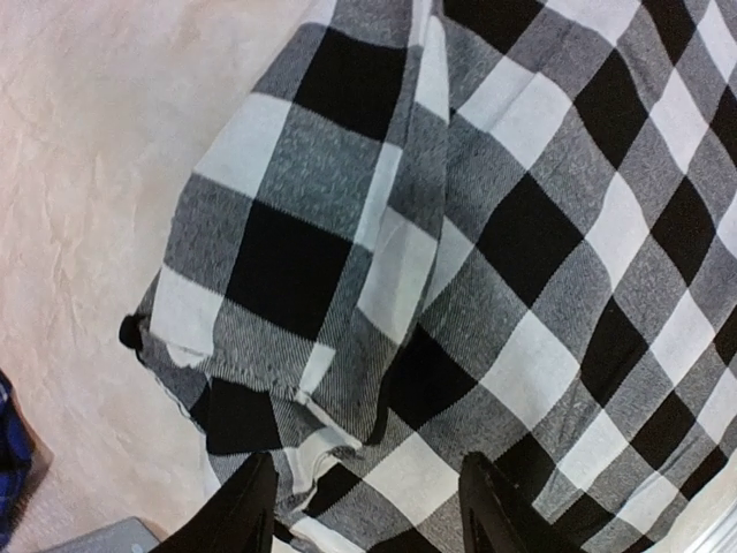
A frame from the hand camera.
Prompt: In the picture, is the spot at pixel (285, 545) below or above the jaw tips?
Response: Below.

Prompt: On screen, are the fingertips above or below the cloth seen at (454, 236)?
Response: Below.

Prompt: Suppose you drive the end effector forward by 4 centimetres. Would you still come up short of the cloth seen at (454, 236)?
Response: Yes.

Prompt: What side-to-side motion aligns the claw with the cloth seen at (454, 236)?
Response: Right: 0.034 metres.

